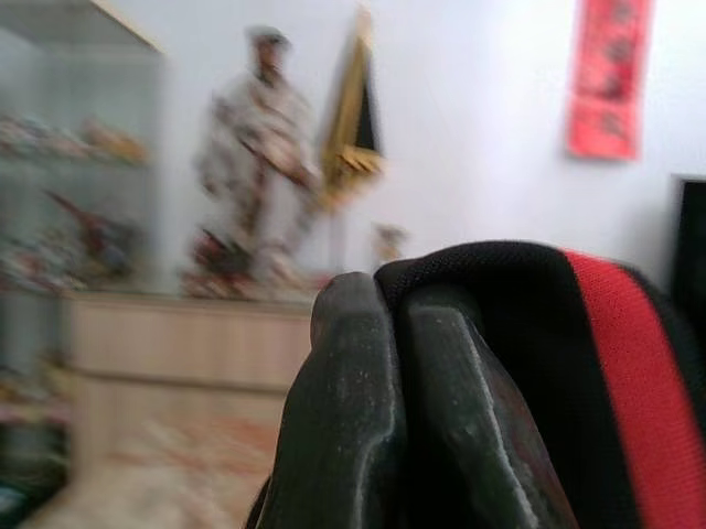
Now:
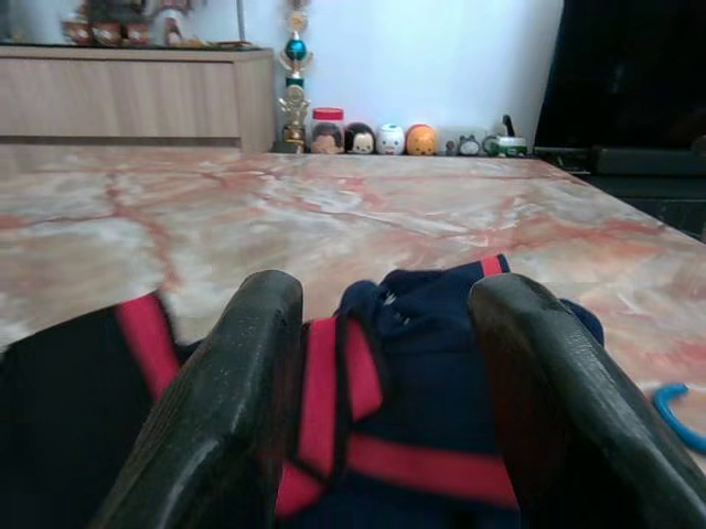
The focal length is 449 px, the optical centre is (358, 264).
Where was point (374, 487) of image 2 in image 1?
out of view
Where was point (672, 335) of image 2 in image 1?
out of view
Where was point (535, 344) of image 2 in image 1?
on the gripper
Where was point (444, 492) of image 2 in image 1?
out of view
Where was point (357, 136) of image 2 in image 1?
hidden
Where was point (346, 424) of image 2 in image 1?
out of view
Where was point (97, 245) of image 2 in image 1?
out of view
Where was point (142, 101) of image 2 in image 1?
[245, 352]
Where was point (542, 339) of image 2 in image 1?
on the gripper
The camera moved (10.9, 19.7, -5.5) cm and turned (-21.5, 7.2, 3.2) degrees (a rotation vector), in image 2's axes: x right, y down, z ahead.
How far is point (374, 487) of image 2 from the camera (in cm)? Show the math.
In image 1: out of view, so can't triangulate
Depth by eye ≈ 17.8 cm
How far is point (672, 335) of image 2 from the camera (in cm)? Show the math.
In image 1: out of view, so can't triangulate
Depth by eye ≈ 33.0 cm
